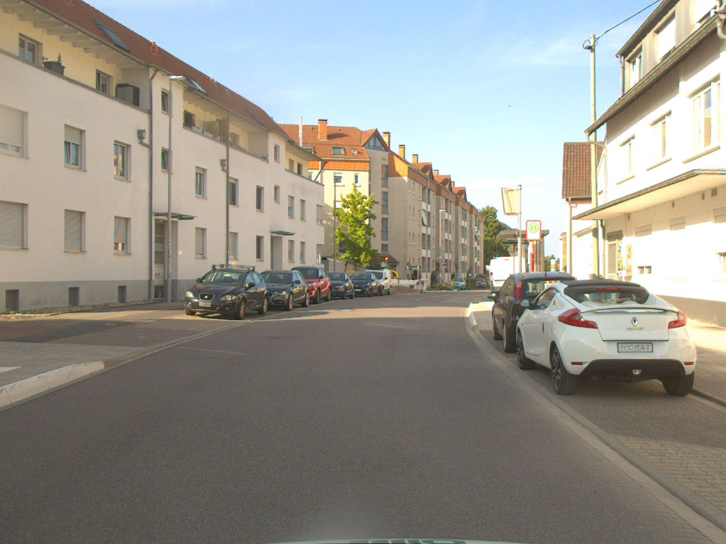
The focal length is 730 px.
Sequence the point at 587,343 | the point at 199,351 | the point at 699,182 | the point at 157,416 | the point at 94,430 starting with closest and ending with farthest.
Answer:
the point at 94,430 → the point at 157,416 → the point at 587,343 → the point at 199,351 → the point at 699,182

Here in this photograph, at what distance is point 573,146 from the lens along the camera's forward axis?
51.1 metres

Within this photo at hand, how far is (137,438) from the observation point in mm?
6559

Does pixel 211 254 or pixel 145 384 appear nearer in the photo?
pixel 145 384

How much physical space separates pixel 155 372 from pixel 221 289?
1117 centimetres

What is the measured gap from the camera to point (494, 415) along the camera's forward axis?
770 cm

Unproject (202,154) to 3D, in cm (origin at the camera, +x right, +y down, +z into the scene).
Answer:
(-768, -535, 3507)

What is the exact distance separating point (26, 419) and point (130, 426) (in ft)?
4.07

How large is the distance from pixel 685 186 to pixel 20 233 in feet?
63.0

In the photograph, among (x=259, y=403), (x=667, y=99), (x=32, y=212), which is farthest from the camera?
(x=32, y=212)

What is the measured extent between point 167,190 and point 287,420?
85.1 ft

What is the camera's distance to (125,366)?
11.6 metres

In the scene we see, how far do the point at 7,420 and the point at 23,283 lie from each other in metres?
17.0

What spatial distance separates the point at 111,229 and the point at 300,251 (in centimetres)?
2275

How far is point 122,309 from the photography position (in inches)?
947

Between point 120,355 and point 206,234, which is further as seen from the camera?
point 206,234

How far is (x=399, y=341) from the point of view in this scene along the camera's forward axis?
621 inches

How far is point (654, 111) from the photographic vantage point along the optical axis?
22.0 meters

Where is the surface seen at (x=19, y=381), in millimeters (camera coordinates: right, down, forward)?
(-4187, 1270, 8972)

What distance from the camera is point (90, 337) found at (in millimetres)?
15567

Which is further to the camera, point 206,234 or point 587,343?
point 206,234

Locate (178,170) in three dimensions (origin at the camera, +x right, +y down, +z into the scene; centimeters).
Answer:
(-824, -430, 3266)

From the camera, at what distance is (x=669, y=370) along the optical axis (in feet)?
28.9
